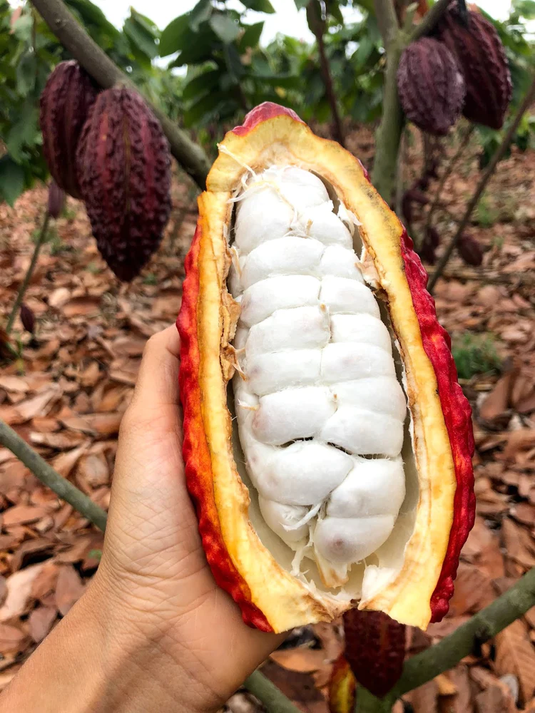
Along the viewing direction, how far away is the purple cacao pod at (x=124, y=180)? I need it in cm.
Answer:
Approx. 77.7 centimetres
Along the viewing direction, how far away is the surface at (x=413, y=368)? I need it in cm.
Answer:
Approx. 65.7 centimetres
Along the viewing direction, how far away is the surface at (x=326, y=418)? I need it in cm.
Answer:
Approx. 63.9 centimetres
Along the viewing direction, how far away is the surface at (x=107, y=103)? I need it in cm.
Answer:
Approx. 76.3 centimetres
